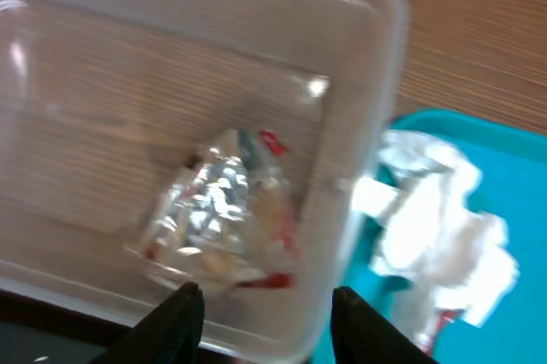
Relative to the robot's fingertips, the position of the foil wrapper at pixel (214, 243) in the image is higher.
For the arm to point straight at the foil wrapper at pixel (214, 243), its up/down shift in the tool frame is 60 millimetres down.
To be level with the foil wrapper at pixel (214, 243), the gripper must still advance 109 millimetres.
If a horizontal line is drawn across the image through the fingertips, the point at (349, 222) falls above it.
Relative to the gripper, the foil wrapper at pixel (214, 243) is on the left.
